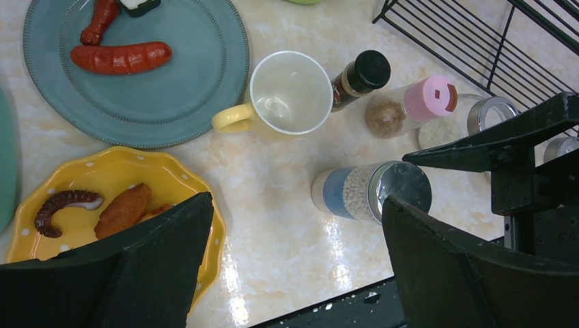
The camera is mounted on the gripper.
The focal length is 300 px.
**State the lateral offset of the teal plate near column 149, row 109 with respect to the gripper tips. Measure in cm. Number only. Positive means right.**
-16.1

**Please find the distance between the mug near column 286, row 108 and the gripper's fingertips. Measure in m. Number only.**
0.243

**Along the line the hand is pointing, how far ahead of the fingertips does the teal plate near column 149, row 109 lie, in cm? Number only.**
17.4

